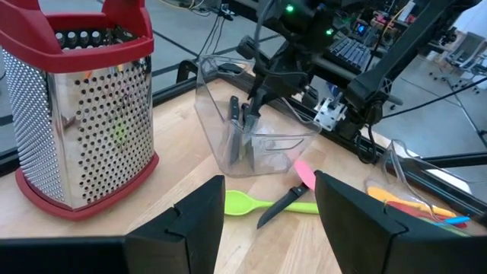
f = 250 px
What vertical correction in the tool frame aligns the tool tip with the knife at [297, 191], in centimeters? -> down by 16.8
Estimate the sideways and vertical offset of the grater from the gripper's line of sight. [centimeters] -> left by 15.2; up by 2.1
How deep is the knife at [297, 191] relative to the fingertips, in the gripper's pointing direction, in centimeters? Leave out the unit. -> 26.3
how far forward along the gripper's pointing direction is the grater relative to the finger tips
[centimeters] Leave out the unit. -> 11.2
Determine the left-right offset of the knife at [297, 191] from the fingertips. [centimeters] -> right by 7.5
